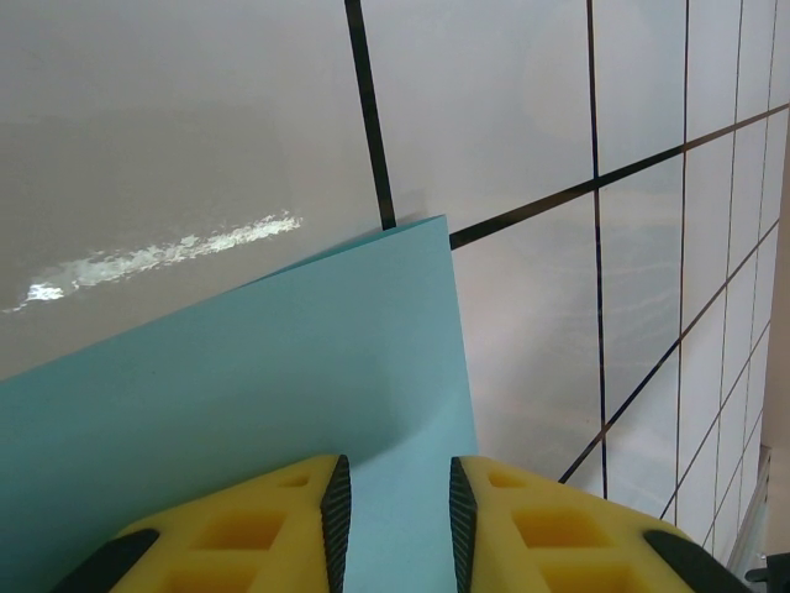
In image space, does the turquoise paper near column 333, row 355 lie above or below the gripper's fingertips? above
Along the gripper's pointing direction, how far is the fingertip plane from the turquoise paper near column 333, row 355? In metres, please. 0.011 m
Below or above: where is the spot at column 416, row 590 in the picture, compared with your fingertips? below
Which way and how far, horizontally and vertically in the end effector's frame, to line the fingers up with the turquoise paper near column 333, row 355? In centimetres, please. 1.3 cm to the left, 2.1 cm up
